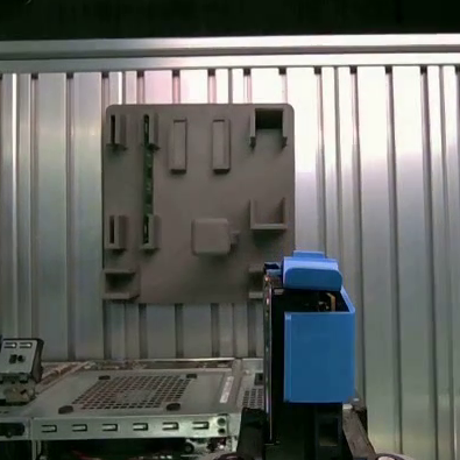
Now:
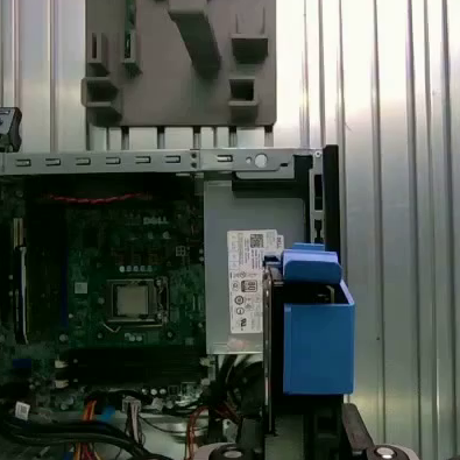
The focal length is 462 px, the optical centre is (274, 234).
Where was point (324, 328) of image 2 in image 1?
moved
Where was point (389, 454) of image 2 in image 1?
on the gripper
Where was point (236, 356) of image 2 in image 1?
out of view
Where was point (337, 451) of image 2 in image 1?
on the gripper
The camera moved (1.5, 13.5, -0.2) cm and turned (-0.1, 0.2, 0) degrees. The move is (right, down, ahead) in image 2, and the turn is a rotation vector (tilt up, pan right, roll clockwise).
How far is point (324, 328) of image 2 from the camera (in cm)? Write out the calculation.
Match in image 1: it moved, so can't triangulate
Estimated depth ≈ 12.3 cm
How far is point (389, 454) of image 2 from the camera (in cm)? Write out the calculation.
Match in image 1: it moves with the camera, so can't triangulate
Estimated depth ≈ 11.1 cm
